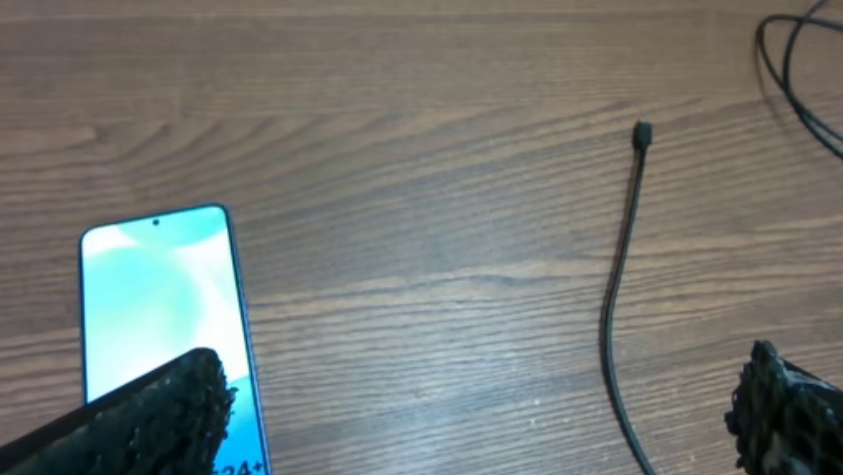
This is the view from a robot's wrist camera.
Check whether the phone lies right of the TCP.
No.
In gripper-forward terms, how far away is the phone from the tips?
About 15.3 centimeters.
